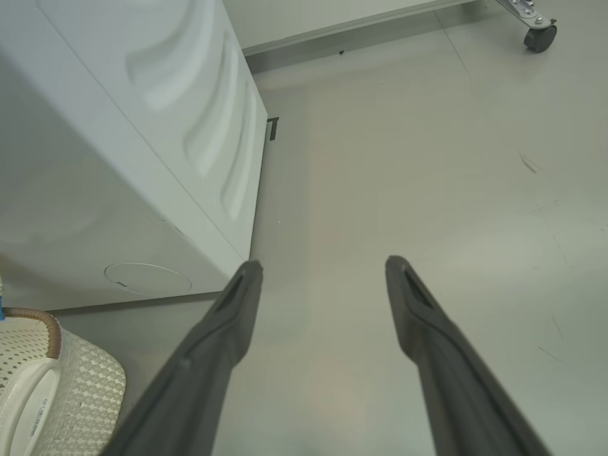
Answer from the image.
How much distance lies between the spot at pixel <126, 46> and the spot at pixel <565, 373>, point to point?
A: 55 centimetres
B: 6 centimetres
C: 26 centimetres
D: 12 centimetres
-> A
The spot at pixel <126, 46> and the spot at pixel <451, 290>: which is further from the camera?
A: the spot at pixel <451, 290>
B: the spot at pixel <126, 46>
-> A
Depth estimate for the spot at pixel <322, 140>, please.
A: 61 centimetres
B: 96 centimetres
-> A
